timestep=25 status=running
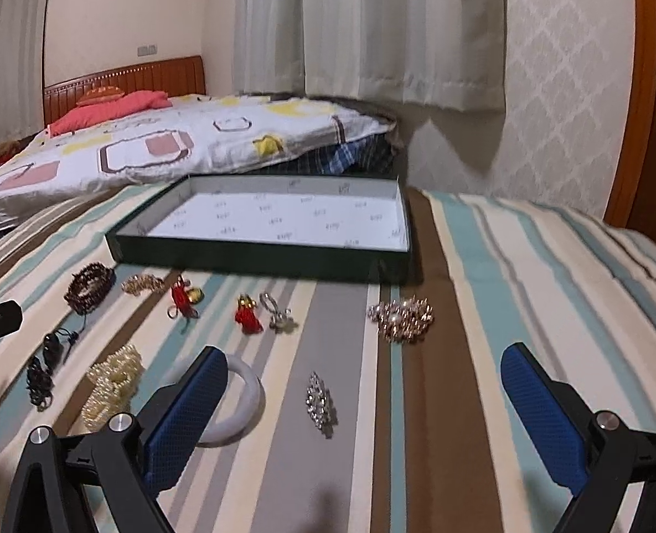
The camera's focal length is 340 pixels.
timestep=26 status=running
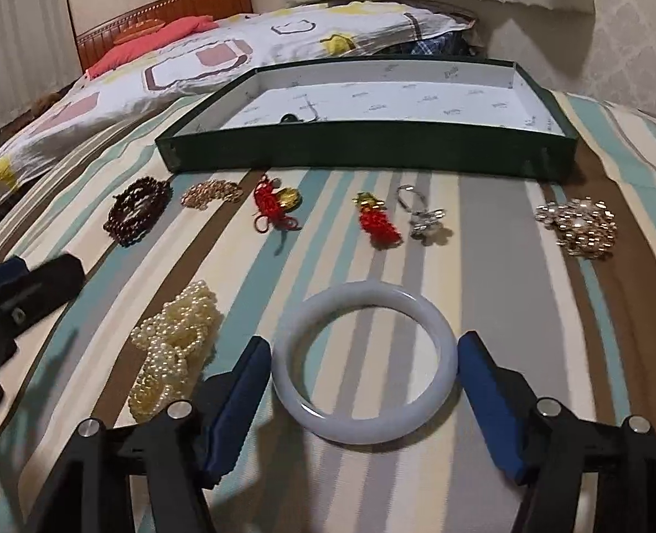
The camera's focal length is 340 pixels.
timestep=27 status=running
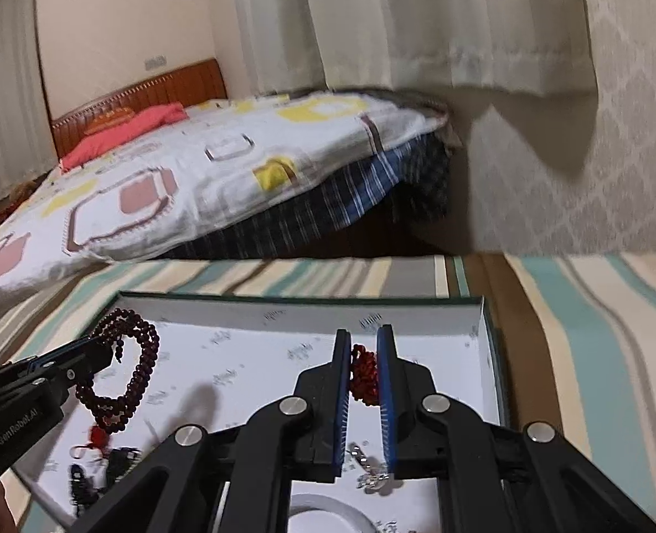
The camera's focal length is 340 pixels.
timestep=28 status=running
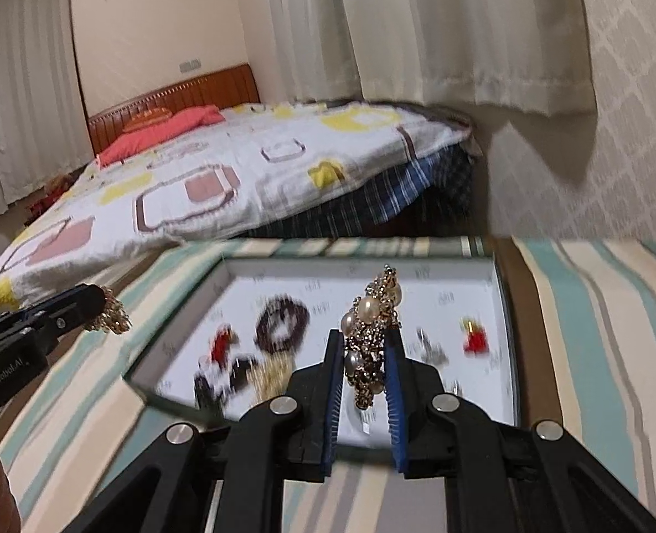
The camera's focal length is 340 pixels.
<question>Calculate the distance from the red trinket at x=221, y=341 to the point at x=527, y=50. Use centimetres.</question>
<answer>approximately 75.3cm</answer>
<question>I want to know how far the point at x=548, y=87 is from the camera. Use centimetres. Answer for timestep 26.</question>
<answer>approximately 68.3cm</answer>
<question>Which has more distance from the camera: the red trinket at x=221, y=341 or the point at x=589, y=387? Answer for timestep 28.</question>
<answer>the red trinket at x=221, y=341</answer>
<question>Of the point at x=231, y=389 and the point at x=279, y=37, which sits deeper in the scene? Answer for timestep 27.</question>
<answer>the point at x=279, y=37</answer>
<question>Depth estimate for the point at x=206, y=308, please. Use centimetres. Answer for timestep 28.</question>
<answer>approximately 39.0cm</answer>
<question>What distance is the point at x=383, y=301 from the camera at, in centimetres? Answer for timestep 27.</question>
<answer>approximately 22.2cm</answer>
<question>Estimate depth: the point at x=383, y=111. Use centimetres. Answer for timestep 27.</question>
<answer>approximately 75.8cm</answer>
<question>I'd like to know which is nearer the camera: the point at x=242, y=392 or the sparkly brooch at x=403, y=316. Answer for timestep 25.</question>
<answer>the point at x=242, y=392</answer>
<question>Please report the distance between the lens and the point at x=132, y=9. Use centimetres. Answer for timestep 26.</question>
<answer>approximately 164.5cm</answer>
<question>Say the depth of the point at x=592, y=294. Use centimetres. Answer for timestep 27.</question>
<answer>approximately 23.1cm</answer>
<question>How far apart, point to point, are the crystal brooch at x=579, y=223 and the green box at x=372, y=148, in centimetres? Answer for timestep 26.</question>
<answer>approximately 13.8cm</answer>
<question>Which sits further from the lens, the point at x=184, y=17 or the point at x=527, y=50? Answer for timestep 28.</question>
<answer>the point at x=184, y=17</answer>
